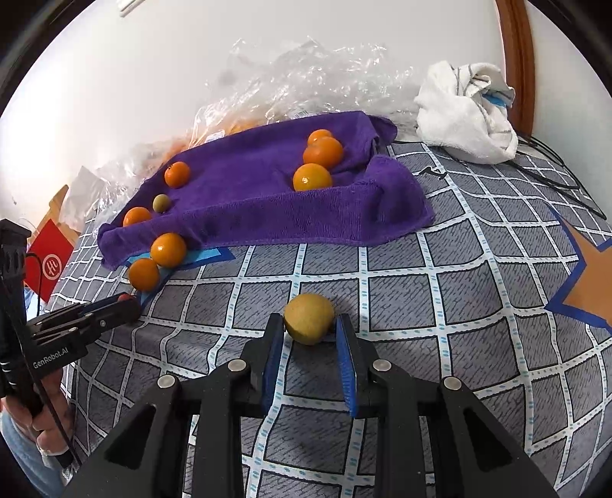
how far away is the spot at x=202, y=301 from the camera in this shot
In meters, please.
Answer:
0.159
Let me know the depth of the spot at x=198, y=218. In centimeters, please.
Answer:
17.8
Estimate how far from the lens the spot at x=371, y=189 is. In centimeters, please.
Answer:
14.1
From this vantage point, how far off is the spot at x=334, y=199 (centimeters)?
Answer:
14.9
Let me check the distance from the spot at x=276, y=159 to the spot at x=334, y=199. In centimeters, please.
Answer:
16.9
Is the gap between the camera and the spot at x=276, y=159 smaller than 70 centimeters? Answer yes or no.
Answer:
Yes.
